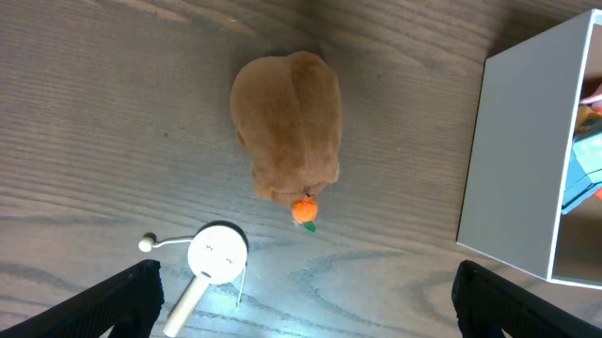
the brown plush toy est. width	7.2 centimetres
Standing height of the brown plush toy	8.7 centimetres
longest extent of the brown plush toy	12.3 centimetres
